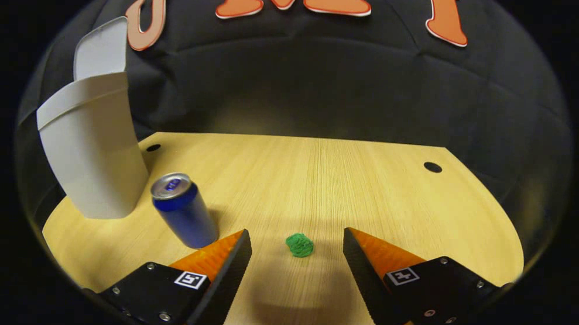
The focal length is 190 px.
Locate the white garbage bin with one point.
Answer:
(93,162)

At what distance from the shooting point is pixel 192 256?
102 millimetres

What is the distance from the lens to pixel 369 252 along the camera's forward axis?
105 millimetres

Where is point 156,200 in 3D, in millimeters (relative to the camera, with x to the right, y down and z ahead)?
(-152, 51, 171)

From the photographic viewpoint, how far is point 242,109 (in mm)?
486

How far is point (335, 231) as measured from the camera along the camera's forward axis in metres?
0.25

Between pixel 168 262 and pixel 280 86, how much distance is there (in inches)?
18.40

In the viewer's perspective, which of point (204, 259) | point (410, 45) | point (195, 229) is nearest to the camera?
point (204, 259)

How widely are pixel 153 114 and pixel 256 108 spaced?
415 millimetres

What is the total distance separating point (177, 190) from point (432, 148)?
0.64 meters

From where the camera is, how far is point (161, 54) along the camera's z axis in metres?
0.37

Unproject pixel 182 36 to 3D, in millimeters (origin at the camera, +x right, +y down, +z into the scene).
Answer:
(-293, -383, 334)

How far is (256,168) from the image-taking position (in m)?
0.40

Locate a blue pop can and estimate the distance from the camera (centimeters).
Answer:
(185, 218), 18.4 centimeters

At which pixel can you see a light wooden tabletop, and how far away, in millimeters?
(325, 186), 346 millimeters

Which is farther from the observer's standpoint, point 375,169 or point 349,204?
point 375,169

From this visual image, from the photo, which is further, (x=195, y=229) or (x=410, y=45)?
(x=410, y=45)

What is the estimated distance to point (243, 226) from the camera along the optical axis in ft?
0.87

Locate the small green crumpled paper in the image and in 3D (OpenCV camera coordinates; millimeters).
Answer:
(300, 245), at (13, 116, 211)

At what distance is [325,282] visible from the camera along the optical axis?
0.594 ft

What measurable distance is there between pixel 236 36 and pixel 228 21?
5.4 cm
